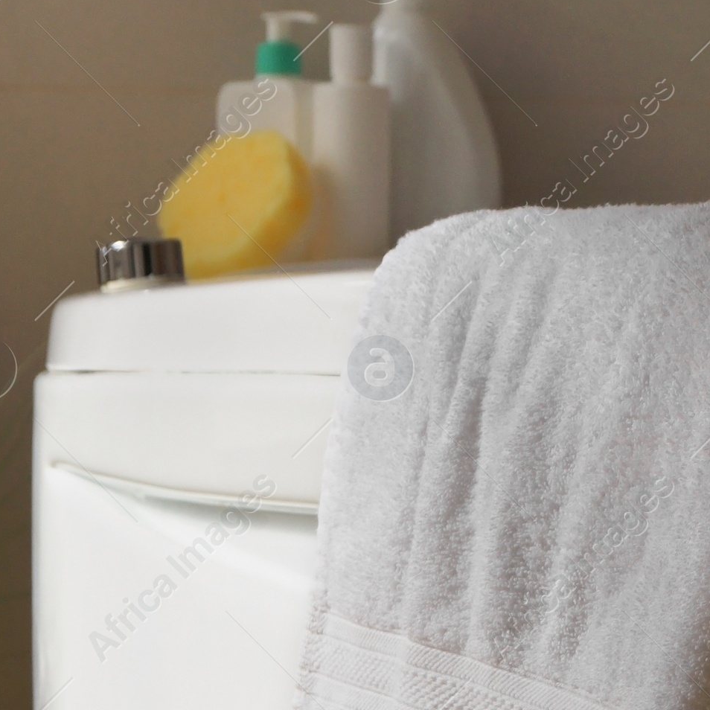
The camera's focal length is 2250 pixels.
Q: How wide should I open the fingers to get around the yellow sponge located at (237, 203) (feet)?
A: 0.3 ft.
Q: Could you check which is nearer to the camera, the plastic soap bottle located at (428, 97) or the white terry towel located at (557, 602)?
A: The white terry towel.
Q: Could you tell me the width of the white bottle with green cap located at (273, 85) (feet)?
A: 0.2 ft.
